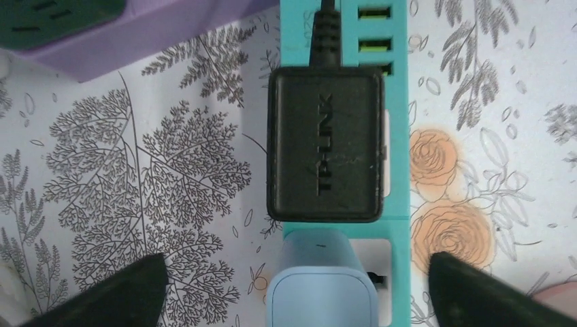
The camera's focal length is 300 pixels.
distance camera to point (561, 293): 13.1 centimetres
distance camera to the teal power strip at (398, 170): 11.1 centimetres
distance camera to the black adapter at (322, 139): 6.4 centimetres
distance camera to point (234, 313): 14.6 centimetres
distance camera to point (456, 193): 13.9 centimetres
